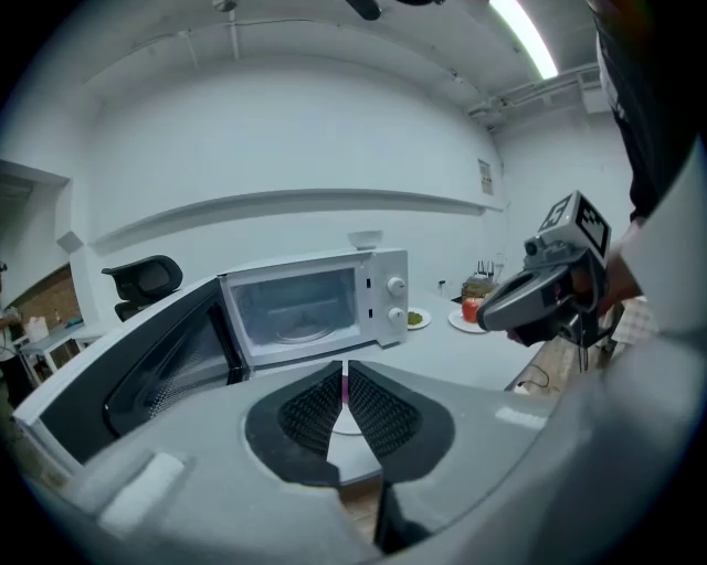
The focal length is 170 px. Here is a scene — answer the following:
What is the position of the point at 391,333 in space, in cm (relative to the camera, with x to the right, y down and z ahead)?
(10.5, 14.1, 41.8)

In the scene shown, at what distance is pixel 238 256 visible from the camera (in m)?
1.23

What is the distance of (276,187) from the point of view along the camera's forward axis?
1124 millimetres

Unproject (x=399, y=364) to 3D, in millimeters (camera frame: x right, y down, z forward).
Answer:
(114, 201, 363)

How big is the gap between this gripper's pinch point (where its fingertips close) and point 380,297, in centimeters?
28.5

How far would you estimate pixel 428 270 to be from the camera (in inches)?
77.99

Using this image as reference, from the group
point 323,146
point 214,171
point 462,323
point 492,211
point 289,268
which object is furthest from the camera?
point 492,211

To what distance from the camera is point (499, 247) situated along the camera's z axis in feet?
8.49

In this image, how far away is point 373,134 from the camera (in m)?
1.28

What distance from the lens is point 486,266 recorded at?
248.3 centimetres

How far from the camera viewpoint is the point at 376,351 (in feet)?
1.38

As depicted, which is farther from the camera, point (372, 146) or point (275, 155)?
point (372, 146)

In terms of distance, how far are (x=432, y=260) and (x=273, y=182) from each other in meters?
1.90

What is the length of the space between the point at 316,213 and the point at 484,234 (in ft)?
8.91

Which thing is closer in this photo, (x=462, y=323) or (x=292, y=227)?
(x=462, y=323)

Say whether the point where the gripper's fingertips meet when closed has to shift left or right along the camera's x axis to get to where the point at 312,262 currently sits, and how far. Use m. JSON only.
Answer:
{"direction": "left", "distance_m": 0.092}

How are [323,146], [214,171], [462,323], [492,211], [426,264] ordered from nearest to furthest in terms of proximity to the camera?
1. [462,323]
2. [214,171]
3. [323,146]
4. [426,264]
5. [492,211]

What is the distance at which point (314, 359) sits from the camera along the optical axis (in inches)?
16.05

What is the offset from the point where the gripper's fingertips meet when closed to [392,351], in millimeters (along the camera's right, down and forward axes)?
(101, 135, 303)

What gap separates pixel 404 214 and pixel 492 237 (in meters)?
2.08

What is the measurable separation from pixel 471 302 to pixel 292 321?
58.4 cm

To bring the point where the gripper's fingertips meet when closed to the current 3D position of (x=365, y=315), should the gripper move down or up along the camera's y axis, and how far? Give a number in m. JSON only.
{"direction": "down", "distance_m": 0.036}

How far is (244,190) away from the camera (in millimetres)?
1045

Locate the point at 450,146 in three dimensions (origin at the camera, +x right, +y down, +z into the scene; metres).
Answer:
(1.295, -1.757, 1.647)

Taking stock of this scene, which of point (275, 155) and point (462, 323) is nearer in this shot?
point (462, 323)

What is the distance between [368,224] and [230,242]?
124.2cm

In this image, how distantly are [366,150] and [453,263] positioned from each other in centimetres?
181.9
